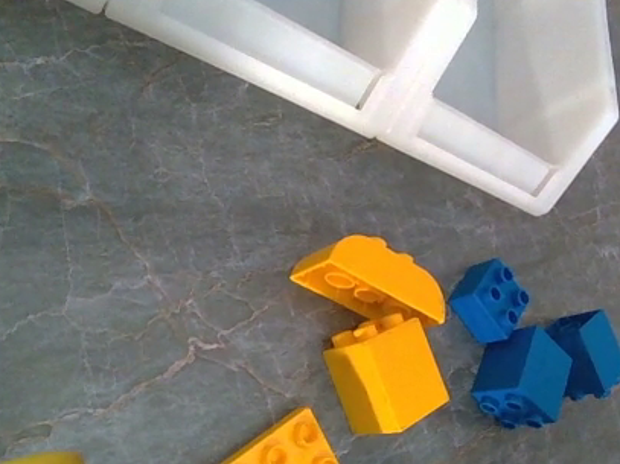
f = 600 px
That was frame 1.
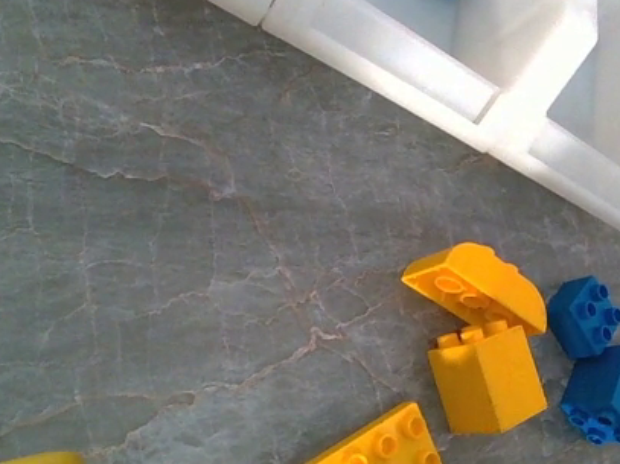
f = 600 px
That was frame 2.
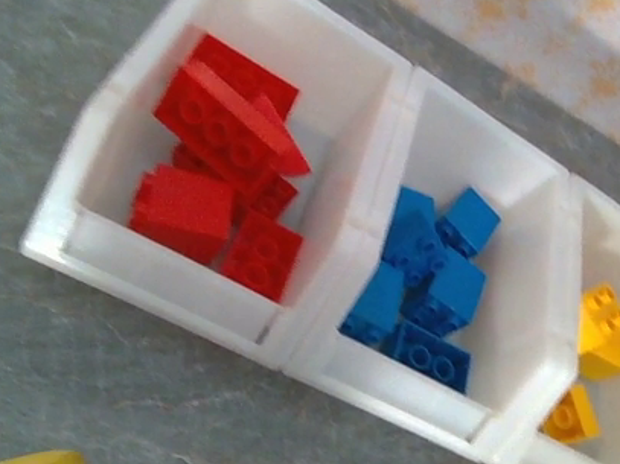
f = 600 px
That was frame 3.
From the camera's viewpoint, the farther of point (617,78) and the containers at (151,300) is point (617,78).
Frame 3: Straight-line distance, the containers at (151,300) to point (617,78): 49.6 cm.
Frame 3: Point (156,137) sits 32.5 cm from the camera.
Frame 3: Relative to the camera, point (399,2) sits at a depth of 53.5 cm.
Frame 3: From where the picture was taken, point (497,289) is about 35.3 cm away.
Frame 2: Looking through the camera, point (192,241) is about 22.8 cm away.
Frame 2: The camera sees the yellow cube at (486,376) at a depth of 23.8 cm.
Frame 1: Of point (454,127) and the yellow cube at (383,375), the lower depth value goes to the yellow cube at (383,375).
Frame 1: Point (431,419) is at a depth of 27.9 cm.
